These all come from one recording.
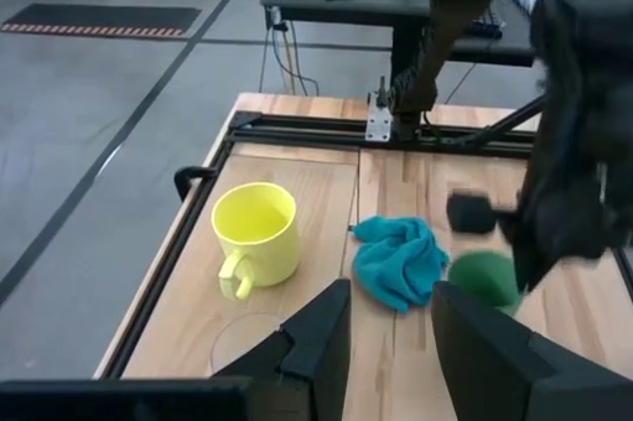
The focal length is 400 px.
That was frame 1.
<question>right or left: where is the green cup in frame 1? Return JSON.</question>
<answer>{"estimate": "right"}</answer>
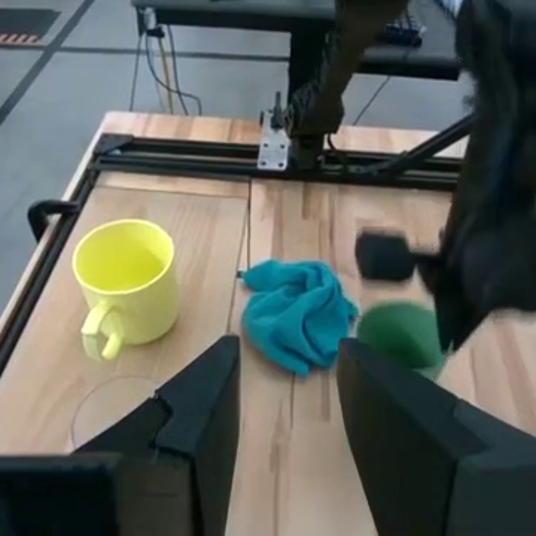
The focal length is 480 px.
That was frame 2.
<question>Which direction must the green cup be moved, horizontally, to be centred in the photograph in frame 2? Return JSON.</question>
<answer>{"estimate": "left"}</answer>
